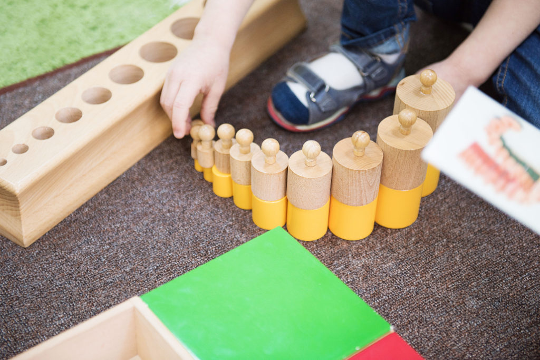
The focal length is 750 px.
What width must the gripper clear to close on the wooden cylinder block at <403, 150>?
[A] 0.006 m [B] 0.022 m [C] 0.012 m [D] 0.042 m
=> D
Actual length of the wooden cylinder block at <403, 150>, please.
[A] 0.130 m [B] 0.076 m [C] 0.224 m [D] 0.384 m
=> B
